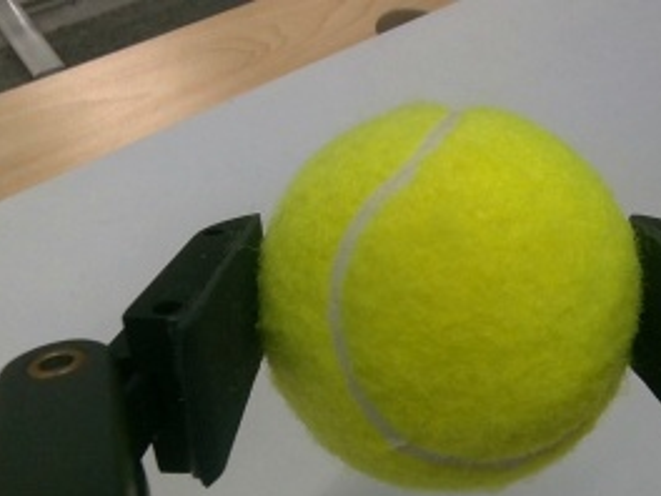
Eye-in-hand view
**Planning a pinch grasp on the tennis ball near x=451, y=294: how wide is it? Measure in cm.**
6.8 cm

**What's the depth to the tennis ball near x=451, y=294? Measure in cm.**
8.3 cm

